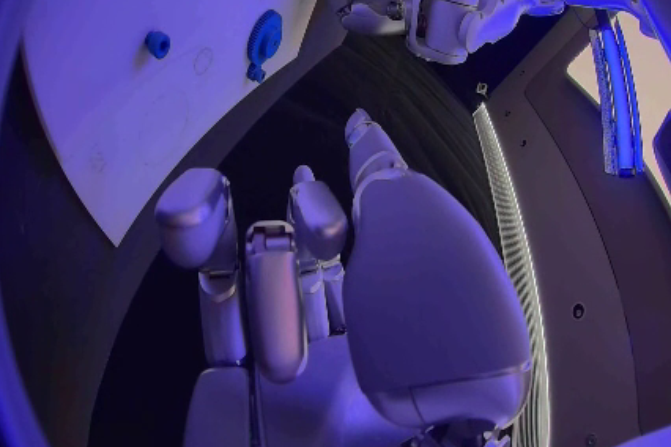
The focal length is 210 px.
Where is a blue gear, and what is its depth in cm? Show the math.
Location: (265, 40)
Edges: (249, 77), (276, 11)
Size in pixels = √((276 - 249)² + (77 - 11)²) = 71 px
Actual size ≈ 7.7 cm
Depth = focal length × actual size / size in pixels = 210 × 7.7 / 71 = 22.8 cm
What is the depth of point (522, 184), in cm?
163.1
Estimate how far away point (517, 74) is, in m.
2.22
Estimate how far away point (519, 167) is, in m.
1.74
